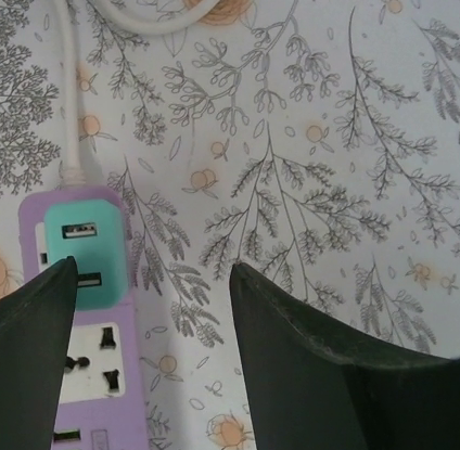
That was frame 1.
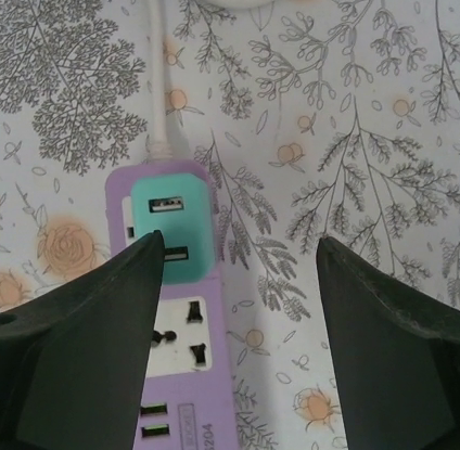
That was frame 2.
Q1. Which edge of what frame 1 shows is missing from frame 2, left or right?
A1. Right

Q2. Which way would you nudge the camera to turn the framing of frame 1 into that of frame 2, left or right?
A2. Left

